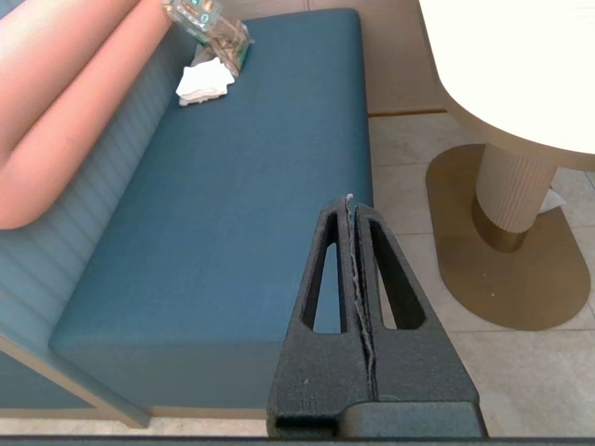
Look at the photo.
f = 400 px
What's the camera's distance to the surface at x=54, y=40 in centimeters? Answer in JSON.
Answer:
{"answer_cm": 67.7}
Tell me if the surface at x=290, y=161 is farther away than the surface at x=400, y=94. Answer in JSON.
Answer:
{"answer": false}
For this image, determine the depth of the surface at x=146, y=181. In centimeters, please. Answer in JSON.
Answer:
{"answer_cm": 87.1}
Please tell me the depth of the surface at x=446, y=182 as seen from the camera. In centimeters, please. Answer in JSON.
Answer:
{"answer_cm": 136.2}
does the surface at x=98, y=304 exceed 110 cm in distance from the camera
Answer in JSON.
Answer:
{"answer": false}
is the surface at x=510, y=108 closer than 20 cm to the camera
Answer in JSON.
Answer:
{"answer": false}
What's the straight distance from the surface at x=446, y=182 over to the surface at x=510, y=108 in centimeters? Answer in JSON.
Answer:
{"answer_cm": 105.2}
